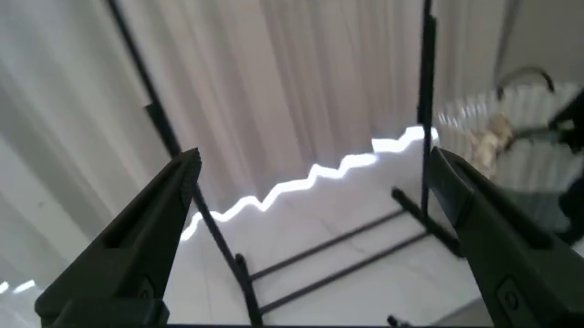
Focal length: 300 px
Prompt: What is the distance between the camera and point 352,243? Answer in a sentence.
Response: Point 352,243 is at a depth of 114.8 centimeters.

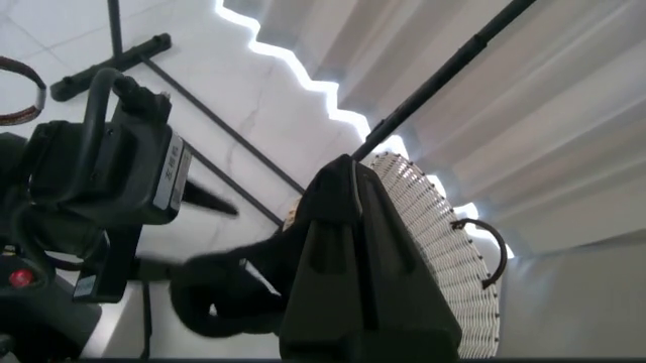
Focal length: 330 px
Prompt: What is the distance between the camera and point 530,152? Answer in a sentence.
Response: Point 530,152 is at a depth of 110.3 centimeters.

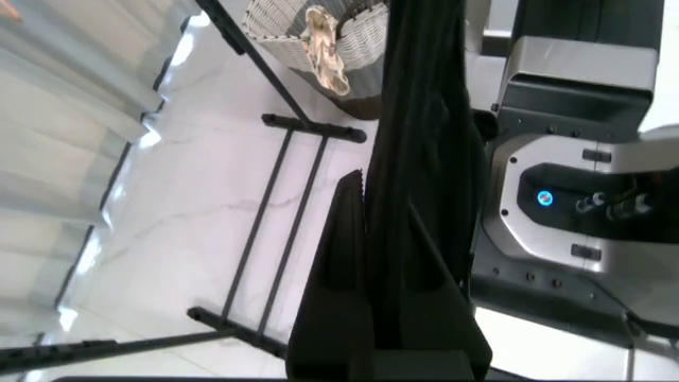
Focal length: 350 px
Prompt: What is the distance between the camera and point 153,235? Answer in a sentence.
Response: Point 153,235 is at a depth of 129.1 centimeters.

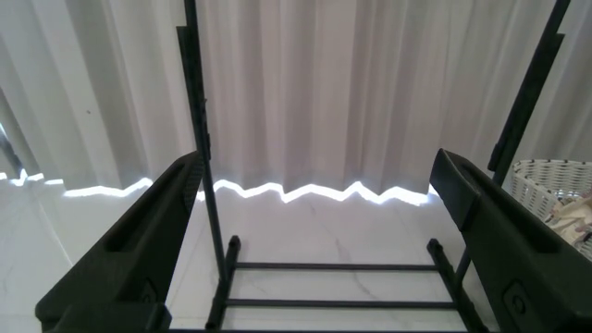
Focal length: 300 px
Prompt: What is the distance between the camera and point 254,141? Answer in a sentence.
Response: Point 254,141 is at a depth of 133.6 centimeters.

